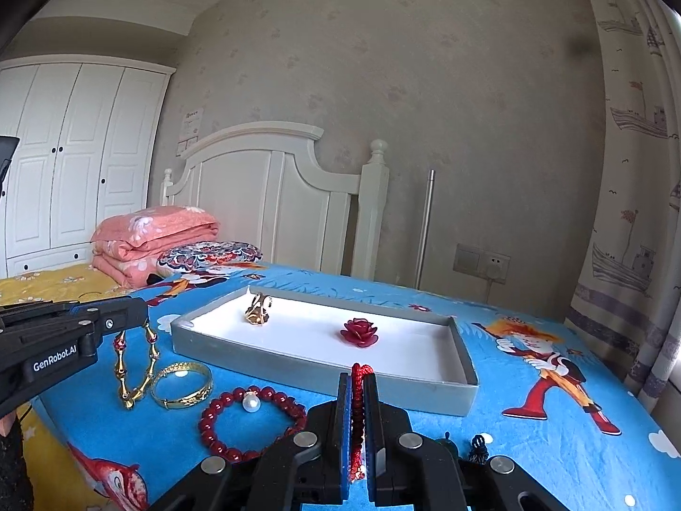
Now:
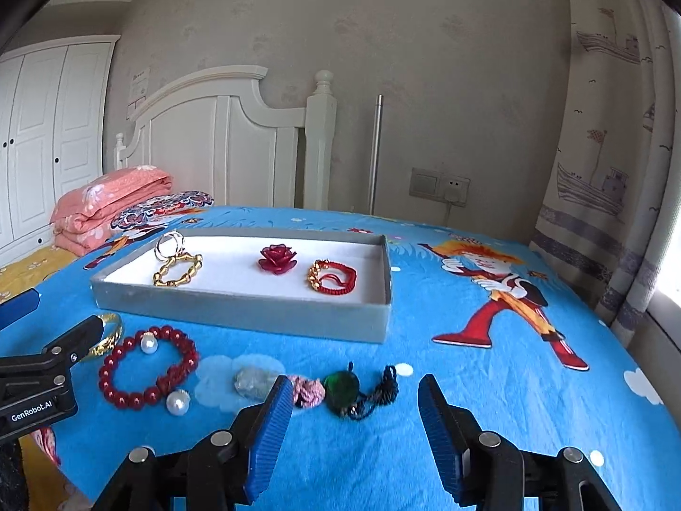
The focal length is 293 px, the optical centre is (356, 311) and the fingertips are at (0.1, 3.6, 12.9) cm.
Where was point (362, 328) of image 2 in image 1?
[451, 404]
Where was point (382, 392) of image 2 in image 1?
[477, 456]
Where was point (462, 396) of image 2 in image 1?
[531, 458]
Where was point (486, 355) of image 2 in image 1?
[544, 425]
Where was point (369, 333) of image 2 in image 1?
[457, 408]
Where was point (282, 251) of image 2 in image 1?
[366, 326]
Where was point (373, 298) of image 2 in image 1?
[452, 376]
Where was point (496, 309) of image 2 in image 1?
[546, 386]
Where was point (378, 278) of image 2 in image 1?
[452, 358]
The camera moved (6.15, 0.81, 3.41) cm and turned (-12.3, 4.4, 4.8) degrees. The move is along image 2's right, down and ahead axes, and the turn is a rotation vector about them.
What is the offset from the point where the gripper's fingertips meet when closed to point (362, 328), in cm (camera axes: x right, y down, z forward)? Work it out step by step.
Same point in image 1: (451, 404)
Lens distortion: too large to triangulate
Depth ≈ 20.5 cm
Right of the camera = (x − centre x) × depth / focal length = (362 − 356) × 20.5 / 293 = 0.4 cm
Down from the camera = (y − centre y) × depth / focal length = (328 − 311) × 20.5 / 293 = 1.2 cm
From the fingertips = (right, down, depth) − fingertips = (0.4, 1.2, 20.5) − (0.1, 3.6, 12.9) = (0.3, -2.4, 7.6) cm
Between the fingers? no
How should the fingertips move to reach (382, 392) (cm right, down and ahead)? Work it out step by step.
Same point in image 1: (477, 456)
Lens distortion: too large to triangulate
Depth ≈ 16.1 cm
Right of the camera ≈ 1.5 cm
Down from the camera ≈ 4.6 cm
From the fingertips = (right, down, depth) − fingertips = (1.5, 4.6, 16.1) − (0.1, 3.6, 12.9) = (1.4, 1.0, 3.2) cm
Between the fingers? no
